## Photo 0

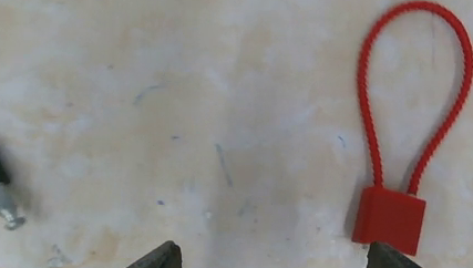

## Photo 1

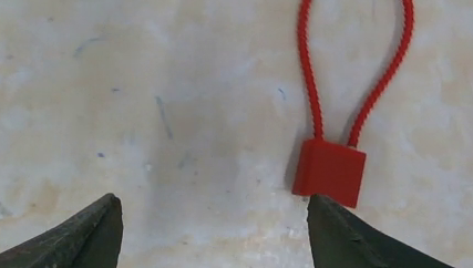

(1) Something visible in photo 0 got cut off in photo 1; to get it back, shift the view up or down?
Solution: up
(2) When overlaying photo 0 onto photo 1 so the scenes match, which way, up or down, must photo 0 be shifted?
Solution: up
